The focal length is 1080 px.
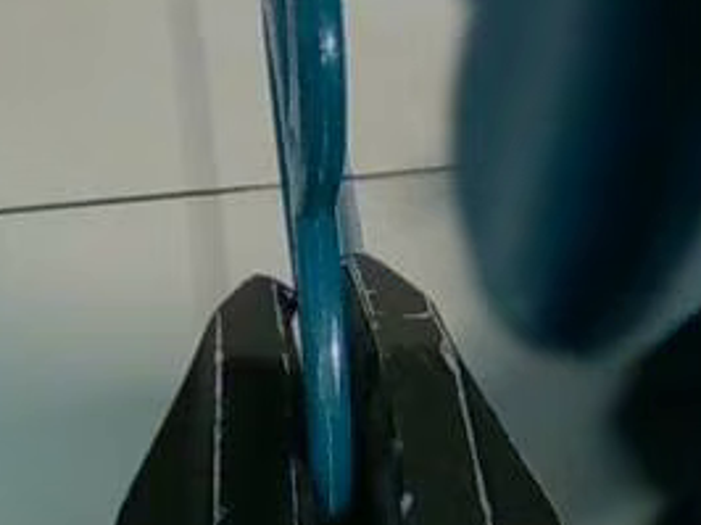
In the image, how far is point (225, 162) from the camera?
0.753 m

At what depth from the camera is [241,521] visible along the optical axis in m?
0.073

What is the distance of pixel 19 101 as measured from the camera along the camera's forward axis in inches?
29.95

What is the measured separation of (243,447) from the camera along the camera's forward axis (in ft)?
0.258

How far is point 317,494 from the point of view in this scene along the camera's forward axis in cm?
7.8

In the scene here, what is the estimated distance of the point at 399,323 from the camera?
89mm

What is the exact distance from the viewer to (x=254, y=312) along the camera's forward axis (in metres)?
0.091

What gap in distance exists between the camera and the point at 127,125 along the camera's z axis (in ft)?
2.511
